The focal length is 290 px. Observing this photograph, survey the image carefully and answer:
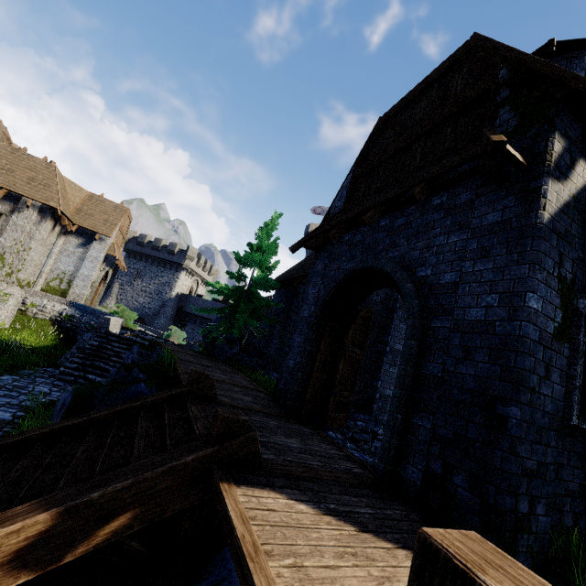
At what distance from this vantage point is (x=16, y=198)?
59.5ft

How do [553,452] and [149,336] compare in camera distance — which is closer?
[553,452]

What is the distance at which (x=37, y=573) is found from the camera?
8.71ft

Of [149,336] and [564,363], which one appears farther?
[149,336]

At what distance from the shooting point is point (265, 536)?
2.39 meters

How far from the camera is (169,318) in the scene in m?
42.1

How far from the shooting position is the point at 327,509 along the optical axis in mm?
3148

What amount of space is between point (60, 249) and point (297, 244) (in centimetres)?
2111

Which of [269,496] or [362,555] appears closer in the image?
[362,555]

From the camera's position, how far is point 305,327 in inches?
330

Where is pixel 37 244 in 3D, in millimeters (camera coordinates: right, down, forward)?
(-16386, -3089, 18828)

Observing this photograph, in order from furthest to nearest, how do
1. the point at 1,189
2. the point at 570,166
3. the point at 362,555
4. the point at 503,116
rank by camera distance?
the point at 1,189, the point at 503,116, the point at 570,166, the point at 362,555

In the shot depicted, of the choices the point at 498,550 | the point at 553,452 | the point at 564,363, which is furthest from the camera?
the point at 564,363

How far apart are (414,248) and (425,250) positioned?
30cm

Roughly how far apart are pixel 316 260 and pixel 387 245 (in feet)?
10.6

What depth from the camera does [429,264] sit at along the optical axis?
514cm

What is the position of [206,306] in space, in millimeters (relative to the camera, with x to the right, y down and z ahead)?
(-12560, 1927, 42531)

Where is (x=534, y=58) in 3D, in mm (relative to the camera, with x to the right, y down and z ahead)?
(3837, -3735, 4660)

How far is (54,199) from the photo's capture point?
18.8 m

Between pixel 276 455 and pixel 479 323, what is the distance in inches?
134

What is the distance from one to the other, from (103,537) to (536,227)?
5.97m

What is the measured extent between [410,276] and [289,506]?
4025mm

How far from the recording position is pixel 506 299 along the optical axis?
3729mm
